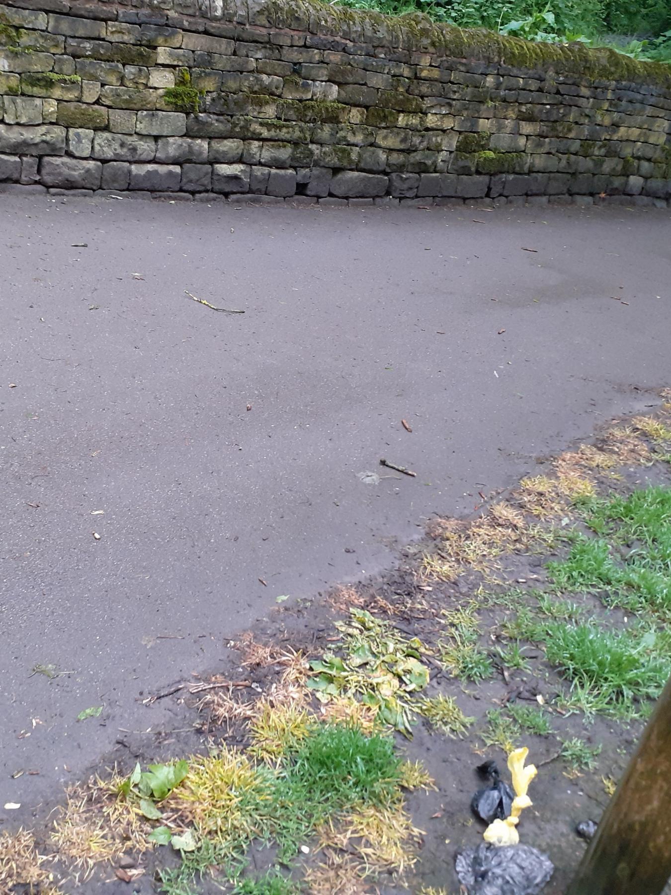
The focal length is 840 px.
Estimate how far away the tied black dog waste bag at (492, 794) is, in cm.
243.9
